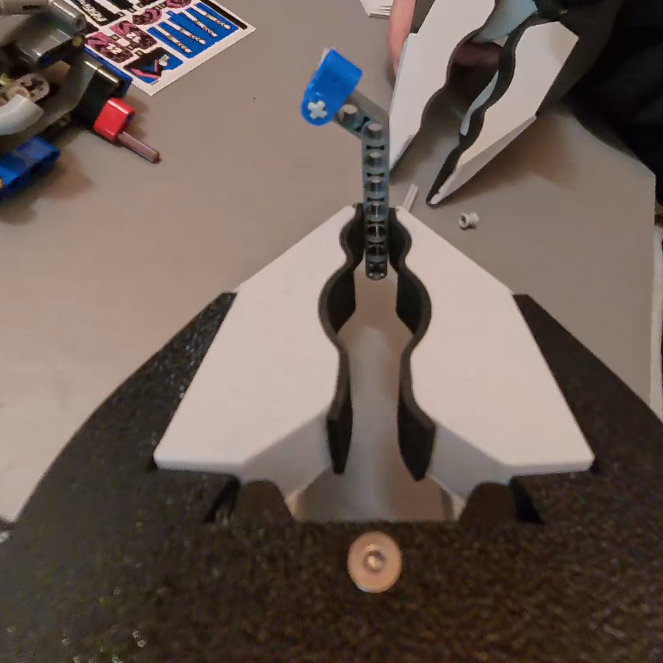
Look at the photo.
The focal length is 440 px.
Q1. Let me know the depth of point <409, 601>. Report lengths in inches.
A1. The depth is 2.0 in.

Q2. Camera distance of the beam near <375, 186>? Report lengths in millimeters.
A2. It's about 115 mm away.

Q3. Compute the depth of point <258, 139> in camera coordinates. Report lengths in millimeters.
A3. The depth is 198 mm.

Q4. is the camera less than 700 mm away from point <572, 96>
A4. Yes.

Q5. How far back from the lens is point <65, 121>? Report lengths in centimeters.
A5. Close to 16.7 cm.

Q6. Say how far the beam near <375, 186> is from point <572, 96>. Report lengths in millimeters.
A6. Close to 285 mm.

